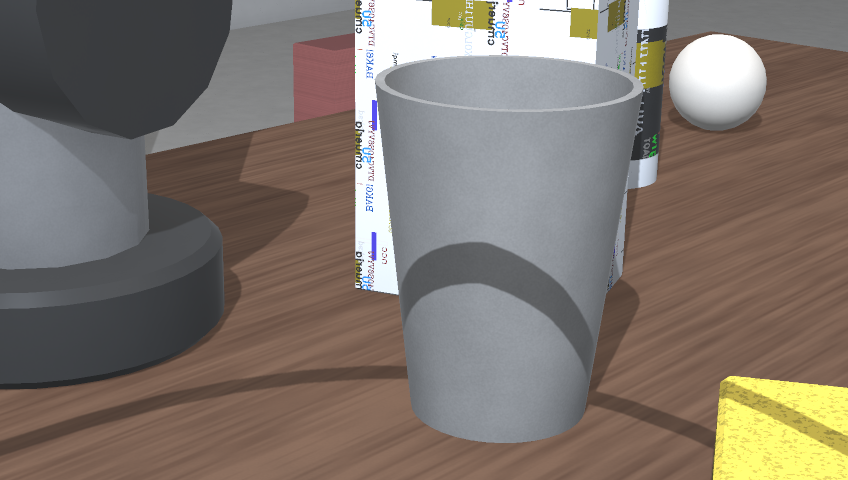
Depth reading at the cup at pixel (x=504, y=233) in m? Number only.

0.41

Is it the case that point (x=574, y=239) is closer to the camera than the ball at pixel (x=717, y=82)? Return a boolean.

True

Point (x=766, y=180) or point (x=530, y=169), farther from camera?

point (x=766, y=180)

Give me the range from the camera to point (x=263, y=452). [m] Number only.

0.44

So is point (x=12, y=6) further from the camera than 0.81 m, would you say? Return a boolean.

False

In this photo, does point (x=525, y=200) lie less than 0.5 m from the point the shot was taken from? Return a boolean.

True

